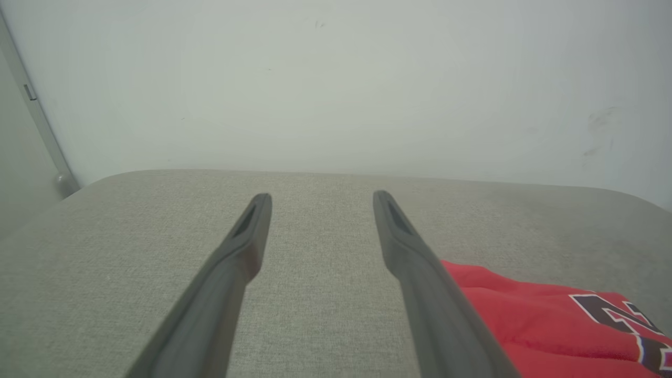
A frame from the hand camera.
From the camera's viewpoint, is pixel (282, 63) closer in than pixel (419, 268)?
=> No
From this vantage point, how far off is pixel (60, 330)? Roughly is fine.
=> Estimated at 20 centimetres.
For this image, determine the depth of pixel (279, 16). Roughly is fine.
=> About 51 centimetres.
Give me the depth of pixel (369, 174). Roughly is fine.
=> Around 68 centimetres.
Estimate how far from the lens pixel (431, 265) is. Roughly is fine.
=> Depth: 7 centimetres.
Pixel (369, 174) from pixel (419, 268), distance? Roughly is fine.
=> Just about 62 centimetres.
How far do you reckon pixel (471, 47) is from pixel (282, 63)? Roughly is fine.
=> I'd say 41 centimetres.
